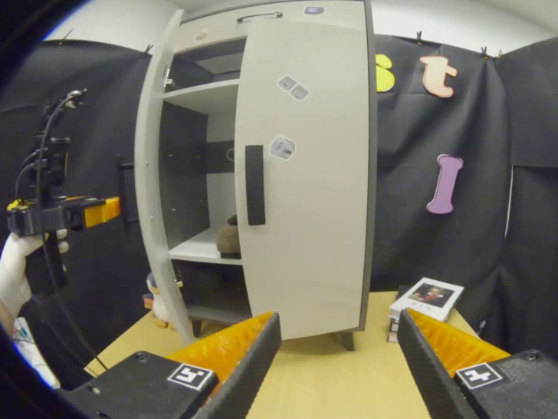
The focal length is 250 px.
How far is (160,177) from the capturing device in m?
0.563

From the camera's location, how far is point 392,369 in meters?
0.450

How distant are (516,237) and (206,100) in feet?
4.596

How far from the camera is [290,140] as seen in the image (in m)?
0.408

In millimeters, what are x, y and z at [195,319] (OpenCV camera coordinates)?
(-253, 340, 601)

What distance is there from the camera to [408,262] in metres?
1.024

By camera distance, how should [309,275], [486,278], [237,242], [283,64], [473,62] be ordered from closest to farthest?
[283,64]
[309,275]
[237,242]
[473,62]
[486,278]

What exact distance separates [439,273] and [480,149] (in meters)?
0.736

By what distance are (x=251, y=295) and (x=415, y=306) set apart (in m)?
0.521

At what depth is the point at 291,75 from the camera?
38.0 cm

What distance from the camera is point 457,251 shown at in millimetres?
937

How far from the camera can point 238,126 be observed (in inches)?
14.99

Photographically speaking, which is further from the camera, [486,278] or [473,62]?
[486,278]

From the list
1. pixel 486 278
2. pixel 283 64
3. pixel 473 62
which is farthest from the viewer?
pixel 486 278

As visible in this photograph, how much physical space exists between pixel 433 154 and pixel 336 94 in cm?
75.8

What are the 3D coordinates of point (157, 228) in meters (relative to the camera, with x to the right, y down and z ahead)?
(-0.299, 0.047, 0.542)

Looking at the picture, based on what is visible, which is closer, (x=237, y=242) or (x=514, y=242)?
(x=237, y=242)

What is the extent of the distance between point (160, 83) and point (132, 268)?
3.332 feet

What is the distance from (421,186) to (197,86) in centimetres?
97.2

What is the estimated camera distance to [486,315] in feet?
2.967

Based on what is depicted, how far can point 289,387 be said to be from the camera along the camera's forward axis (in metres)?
0.441

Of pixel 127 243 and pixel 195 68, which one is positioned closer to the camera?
pixel 195 68

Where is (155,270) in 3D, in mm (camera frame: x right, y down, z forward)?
(-307, 157, 520)
